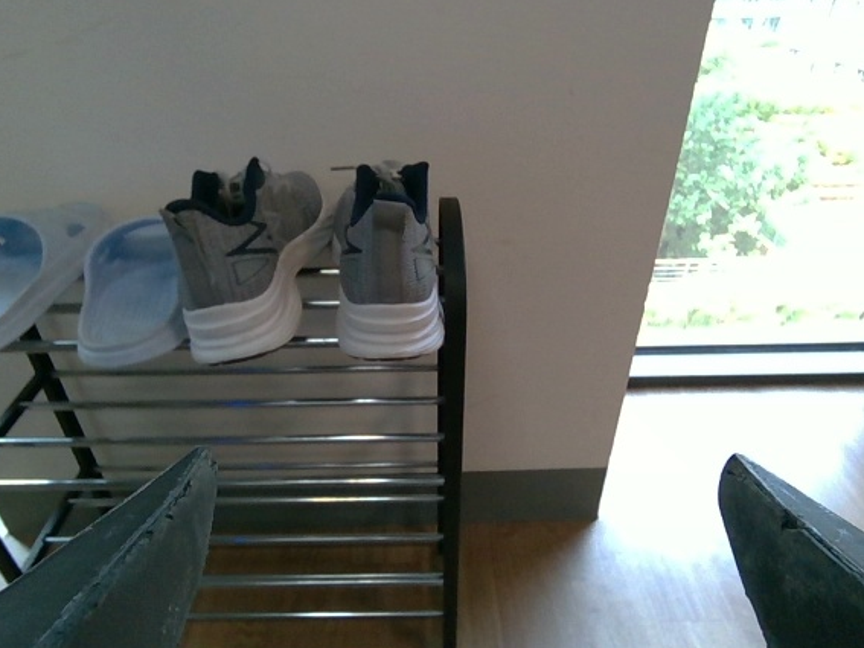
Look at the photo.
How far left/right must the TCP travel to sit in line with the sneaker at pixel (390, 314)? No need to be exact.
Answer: 1 in left
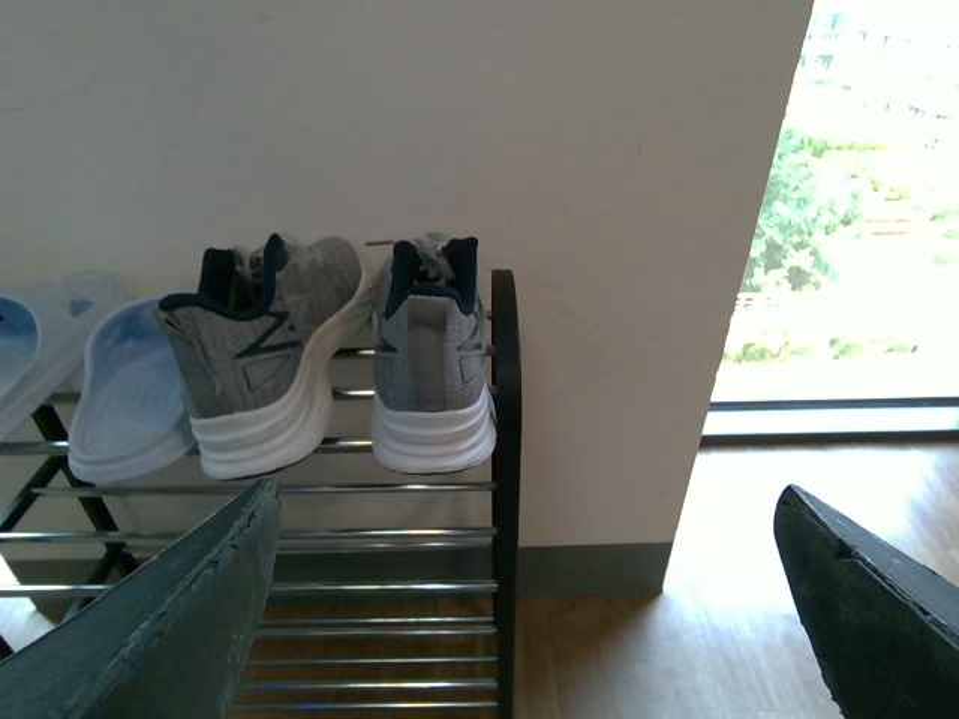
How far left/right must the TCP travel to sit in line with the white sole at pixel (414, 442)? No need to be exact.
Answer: 2 in left
